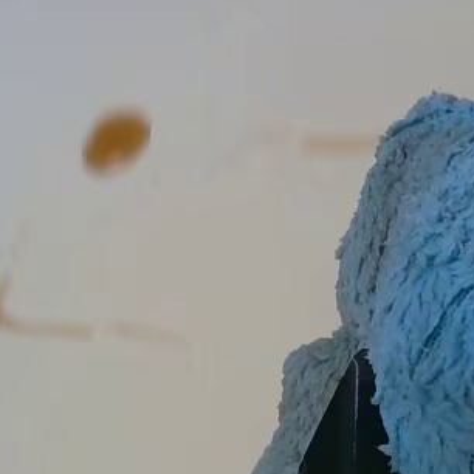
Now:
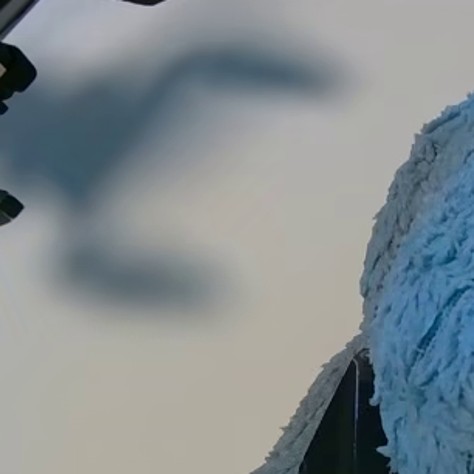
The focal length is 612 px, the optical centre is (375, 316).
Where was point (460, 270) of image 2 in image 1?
moved
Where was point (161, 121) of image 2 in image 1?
out of view
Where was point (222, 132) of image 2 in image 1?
out of view
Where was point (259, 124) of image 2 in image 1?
out of view
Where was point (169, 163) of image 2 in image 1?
out of view
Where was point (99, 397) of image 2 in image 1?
out of view
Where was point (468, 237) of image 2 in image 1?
moved
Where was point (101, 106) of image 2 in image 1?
out of view
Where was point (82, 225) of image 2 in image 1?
out of view
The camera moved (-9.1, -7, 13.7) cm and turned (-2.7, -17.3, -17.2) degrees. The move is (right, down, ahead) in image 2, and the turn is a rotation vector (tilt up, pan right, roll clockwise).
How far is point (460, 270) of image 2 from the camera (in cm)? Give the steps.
In image 1: it moved, so can't triangulate
Depth ≈ 7.6 cm
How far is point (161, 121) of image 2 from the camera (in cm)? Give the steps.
In image 1: out of view, so can't triangulate
Depth ≈ 23.2 cm
